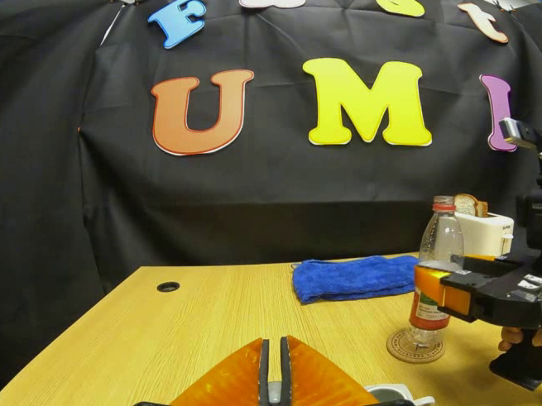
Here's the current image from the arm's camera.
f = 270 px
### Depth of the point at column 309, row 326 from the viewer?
The camera is 37.4 cm from the point at column 309, row 326.

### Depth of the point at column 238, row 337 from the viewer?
The camera is 34.4 cm from the point at column 238, row 337.

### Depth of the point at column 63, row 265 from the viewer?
The camera is 55.3 cm from the point at column 63, row 265.

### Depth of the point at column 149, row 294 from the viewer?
The camera is 48.5 cm from the point at column 149, row 294.

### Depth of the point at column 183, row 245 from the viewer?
The camera is 69.2 cm from the point at column 183, row 245.

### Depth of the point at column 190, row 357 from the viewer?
The camera is 28.9 cm from the point at column 190, row 357.

